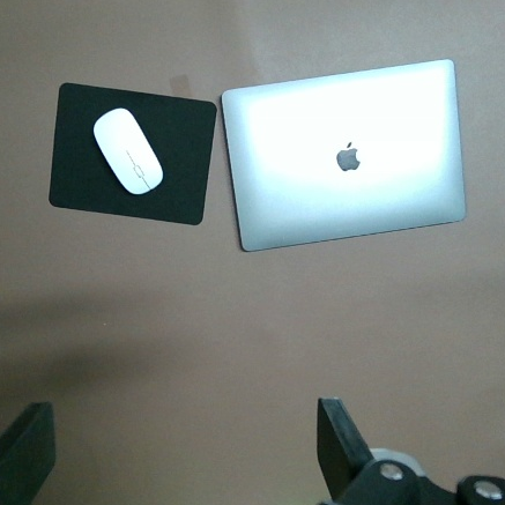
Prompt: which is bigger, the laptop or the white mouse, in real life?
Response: laptop

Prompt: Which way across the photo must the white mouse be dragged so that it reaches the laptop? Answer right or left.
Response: right

